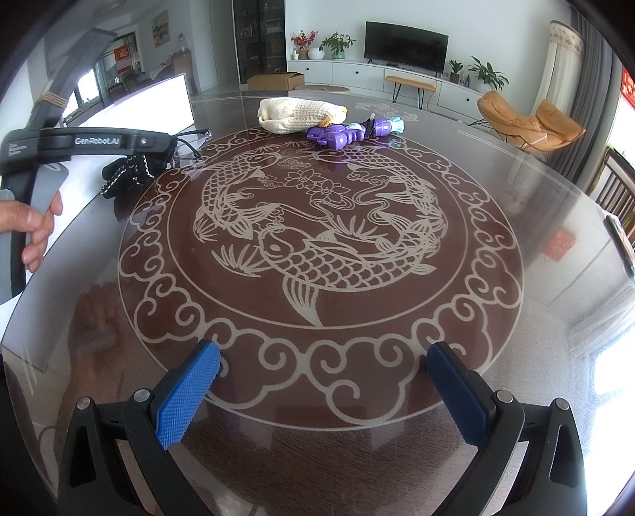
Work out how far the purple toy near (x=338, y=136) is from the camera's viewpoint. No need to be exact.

Looks like 21 centimetres.

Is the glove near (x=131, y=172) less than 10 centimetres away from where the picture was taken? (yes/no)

No

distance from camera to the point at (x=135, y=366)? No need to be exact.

Roughly 10 centimetres.

